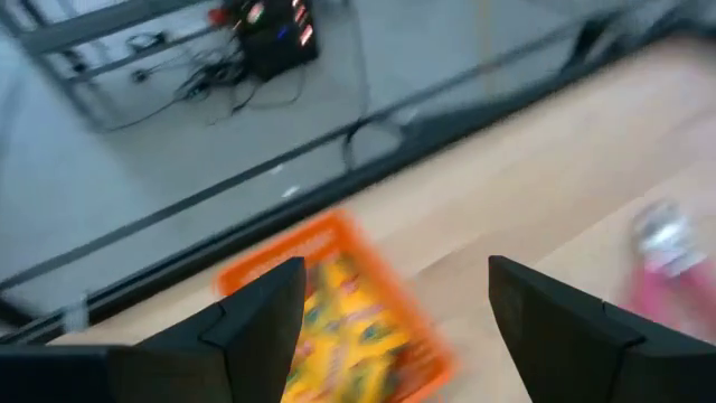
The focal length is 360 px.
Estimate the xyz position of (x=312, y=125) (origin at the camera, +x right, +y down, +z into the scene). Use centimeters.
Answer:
(-25.6, -42.0, 192.0)

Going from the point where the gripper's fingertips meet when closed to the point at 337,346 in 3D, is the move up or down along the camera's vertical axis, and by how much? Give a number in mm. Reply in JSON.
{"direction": "down", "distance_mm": 80}

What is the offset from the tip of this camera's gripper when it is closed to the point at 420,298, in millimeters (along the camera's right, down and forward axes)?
(38, 57, 188)

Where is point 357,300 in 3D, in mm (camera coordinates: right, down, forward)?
(-3, 73, 277)

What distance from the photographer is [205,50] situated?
2.59 m

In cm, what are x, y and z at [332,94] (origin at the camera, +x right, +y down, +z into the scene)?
(-16.4, -64.0, 209.5)

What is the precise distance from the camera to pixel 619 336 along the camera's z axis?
61 mm

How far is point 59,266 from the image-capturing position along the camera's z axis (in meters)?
1.54

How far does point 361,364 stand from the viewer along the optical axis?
0.779 feet

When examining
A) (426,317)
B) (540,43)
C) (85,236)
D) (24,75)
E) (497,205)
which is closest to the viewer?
(426,317)

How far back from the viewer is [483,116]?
1.360 feet

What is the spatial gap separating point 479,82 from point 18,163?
8.809ft

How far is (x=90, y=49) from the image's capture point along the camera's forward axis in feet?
7.72

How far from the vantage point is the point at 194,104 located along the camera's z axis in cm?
224.1

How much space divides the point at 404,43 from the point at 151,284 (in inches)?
94.10

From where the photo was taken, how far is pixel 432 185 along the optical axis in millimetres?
377

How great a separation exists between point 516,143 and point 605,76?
17.3cm

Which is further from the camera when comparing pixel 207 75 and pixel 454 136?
pixel 207 75

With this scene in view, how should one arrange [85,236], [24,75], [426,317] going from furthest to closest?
[24,75] → [85,236] → [426,317]

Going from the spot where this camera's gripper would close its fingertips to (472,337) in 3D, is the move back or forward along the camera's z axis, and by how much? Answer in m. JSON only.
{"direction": "forward", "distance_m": 0.162}

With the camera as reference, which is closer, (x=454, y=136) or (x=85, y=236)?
(x=454, y=136)

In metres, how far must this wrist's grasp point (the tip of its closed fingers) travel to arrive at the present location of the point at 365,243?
0.16

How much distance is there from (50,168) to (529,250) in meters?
2.56

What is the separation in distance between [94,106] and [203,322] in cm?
291.8

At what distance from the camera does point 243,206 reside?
63.45 inches

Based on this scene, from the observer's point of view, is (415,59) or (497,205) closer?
(497,205)

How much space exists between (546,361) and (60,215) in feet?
7.40
